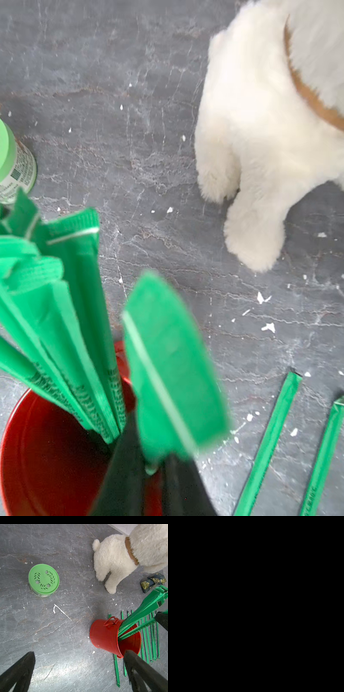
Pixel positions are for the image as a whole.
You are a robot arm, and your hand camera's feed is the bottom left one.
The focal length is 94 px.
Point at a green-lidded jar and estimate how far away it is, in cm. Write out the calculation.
Location: (43, 579)
Endpoints: (30, 587), (57, 572)
Size in the image = sqrt((57 - 30)**2 + (587 - 572)**2) = 31 px
Actual size ~ 7.1 cm
Distance = focal length * actual size / size in the image = 94 * 7.1 / 31 = 21.5 cm
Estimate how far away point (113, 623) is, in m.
0.239
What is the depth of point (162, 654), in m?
0.514
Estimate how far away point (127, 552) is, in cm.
27.5
